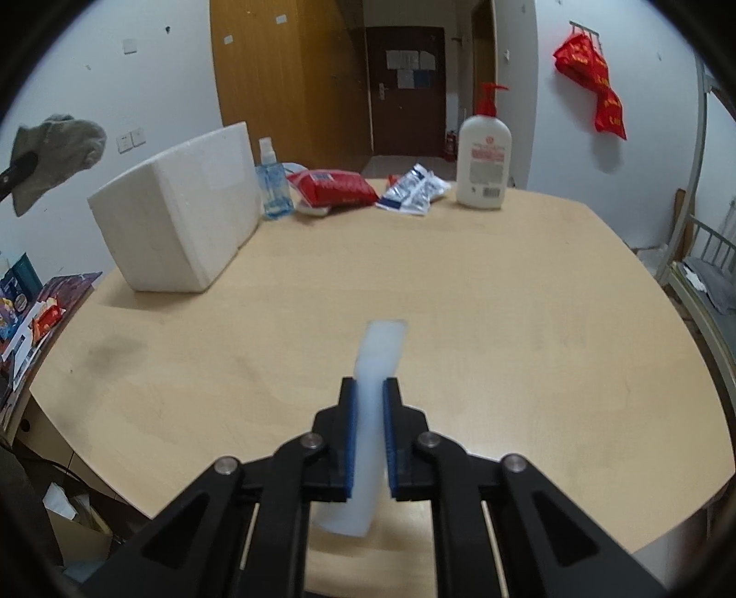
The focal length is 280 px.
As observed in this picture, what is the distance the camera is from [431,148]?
345.4cm

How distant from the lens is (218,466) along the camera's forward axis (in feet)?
0.205

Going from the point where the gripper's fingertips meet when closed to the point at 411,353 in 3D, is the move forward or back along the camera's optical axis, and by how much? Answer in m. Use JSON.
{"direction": "forward", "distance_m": 0.077}

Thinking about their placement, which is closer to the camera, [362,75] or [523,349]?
[523,349]

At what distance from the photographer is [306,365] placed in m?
0.203

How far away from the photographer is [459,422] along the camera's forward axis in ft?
0.537

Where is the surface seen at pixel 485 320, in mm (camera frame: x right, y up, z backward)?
(99, -6, -226)

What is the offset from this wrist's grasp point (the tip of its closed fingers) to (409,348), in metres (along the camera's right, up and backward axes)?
(0.029, 0.010, -0.081)

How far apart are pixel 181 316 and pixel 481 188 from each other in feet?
1.410

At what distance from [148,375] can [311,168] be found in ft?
5.451

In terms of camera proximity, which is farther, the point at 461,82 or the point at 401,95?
the point at 401,95

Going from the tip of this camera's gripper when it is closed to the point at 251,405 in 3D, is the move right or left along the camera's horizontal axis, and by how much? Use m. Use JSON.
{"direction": "left", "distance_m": 0.084}

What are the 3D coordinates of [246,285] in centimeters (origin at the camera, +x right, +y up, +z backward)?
(-13.2, 2.9, -28.3)

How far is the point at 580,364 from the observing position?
18.2cm

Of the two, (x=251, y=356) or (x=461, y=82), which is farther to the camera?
(x=461, y=82)

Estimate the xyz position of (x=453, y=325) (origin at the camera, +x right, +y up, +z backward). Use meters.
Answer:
(0.069, -0.010, -0.224)

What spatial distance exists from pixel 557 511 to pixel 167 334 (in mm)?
319

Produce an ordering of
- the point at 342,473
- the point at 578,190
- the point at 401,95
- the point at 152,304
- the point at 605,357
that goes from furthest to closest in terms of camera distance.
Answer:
the point at 401,95
the point at 578,190
the point at 152,304
the point at 605,357
the point at 342,473

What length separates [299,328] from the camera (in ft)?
0.761

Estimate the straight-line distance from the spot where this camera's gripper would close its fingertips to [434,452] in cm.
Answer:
6.0

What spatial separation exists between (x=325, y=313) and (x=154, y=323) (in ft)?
0.667

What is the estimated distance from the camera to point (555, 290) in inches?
9.77

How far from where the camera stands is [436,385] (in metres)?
0.185

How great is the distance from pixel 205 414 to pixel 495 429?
0.202 m

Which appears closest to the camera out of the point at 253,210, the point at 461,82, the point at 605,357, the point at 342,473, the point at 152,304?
the point at 342,473

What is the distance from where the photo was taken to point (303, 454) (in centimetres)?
7.1

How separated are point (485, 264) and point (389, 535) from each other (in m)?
0.267
